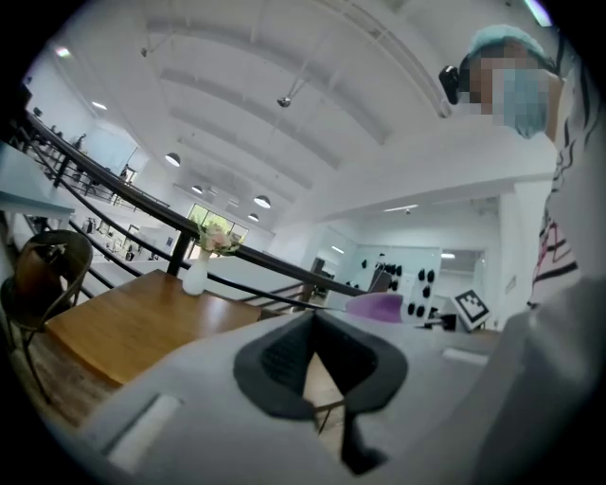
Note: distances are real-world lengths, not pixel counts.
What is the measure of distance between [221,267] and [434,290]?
5.24 m

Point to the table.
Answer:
(142, 317)

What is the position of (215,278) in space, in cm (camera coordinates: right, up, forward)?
(-77.4, -29.8, 105.0)

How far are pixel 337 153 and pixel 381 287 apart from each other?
3778 mm

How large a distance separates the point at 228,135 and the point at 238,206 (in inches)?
116.75

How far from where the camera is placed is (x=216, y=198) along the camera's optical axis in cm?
550.9

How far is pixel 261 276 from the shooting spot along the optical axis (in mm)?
2319

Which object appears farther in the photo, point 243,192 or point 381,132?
point 243,192

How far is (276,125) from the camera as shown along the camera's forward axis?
331.6cm

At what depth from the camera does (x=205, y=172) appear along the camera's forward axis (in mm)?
4823

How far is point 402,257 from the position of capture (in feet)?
14.25

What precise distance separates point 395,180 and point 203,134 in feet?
20.19

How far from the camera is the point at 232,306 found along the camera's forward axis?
83.7 cm

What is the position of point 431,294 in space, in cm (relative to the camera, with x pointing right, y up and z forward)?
(360.1, -152.6, 330.5)

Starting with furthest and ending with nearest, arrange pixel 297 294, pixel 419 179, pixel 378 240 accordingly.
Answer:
pixel 378 240 → pixel 297 294 → pixel 419 179

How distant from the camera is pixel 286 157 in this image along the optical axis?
14.133 feet

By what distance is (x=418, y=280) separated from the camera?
3.74 m

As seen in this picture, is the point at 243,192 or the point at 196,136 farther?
the point at 243,192
